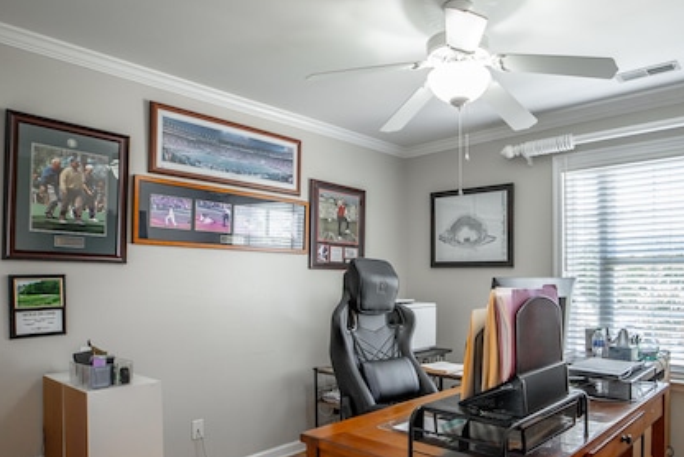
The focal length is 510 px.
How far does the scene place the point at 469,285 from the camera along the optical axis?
4.09 m

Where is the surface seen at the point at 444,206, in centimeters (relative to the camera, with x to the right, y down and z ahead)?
(90, -19, 432)

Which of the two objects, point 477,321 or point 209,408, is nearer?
point 477,321

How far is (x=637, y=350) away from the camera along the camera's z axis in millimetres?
2516

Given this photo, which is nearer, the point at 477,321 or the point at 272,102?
the point at 477,321

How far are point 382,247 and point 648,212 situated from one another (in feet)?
6.97

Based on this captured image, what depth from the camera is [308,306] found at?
12.6 feet

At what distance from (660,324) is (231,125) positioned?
3114mm

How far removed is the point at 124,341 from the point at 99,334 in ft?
0.44

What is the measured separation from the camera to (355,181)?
425cm

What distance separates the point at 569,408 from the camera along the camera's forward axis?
1.46 m

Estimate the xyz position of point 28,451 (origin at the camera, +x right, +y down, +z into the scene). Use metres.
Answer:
(-1.50, 1.09, 2.61)

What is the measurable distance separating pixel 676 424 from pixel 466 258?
1920mm

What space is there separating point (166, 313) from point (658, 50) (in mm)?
3109

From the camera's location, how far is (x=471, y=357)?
4.62 feet

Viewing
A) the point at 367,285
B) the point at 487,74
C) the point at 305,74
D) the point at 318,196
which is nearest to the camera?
the point at 487,74

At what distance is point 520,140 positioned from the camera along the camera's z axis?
12.7ft

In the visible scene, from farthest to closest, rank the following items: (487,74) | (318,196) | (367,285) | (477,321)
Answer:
1. (318,196)
2. (367,285)
3. (487,74)
4. (477,321)

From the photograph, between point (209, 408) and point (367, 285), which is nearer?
point (367, 285)

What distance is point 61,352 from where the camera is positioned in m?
2.74

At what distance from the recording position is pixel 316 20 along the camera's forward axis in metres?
2.45

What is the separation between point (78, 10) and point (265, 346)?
216 cm

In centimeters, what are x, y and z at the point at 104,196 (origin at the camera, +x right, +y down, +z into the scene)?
(-125, -16, 294)
